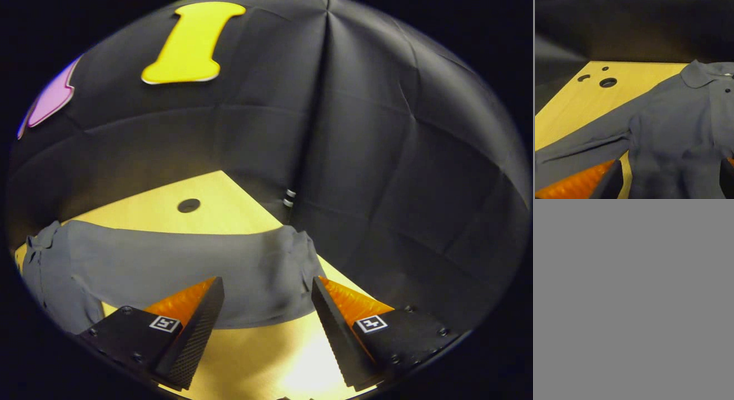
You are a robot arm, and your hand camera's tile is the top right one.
The grey long-sleeved shirt seen at <708, 138> is at a depth of 34.8 centimeters.
Between the grey long-sleeved shirt seen at <708, 138> and the yellow wooden table seen at <563, 101>, the distance is 40.8 centimeters.
In the real scene, pixel <672, 103> and pixel <598, 9> are separated by 34.9 centimeters, point to point.
The distance from the camera to pixel <672, 103> exceeds that to pixel <698, 138> by 11.2 centimeters.
In this image, the depth of the yellow wooden table seen at <563, 101> is roughly 56.2 centimeters.
The depth of pixel <598, 9> is 50.1 centimeters.
From the viewpoint of this photo, pixel <582, 157> is 37.2 centimeters away.
